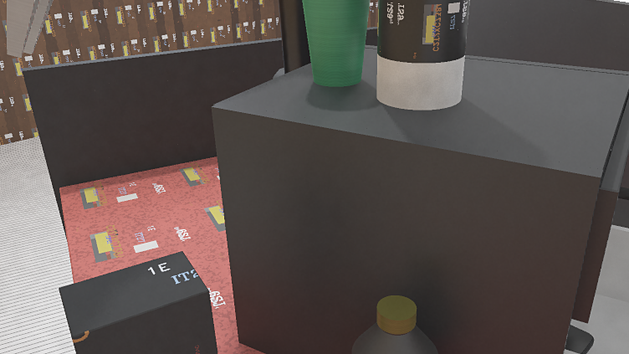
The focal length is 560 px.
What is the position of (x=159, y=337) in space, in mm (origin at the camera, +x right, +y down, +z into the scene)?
(-112, 116, 407)

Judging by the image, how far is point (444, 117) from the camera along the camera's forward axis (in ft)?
1.500

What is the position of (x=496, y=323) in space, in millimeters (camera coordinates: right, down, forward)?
(141, 113, 429)

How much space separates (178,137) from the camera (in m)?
1.049

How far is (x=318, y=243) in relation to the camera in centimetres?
49.4

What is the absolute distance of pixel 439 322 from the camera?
0.458 meters

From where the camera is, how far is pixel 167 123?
1.030m

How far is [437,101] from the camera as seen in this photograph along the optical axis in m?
0.473

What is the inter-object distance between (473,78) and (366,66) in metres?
0.116

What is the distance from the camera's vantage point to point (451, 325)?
45.3cm

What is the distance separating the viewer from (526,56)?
3.137ft

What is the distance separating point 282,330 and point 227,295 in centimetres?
14.5

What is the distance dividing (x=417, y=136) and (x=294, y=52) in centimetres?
45.1

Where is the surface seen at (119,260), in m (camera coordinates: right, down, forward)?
(-0.265, 0.113, 0.768)

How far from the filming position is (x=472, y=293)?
1.411ft
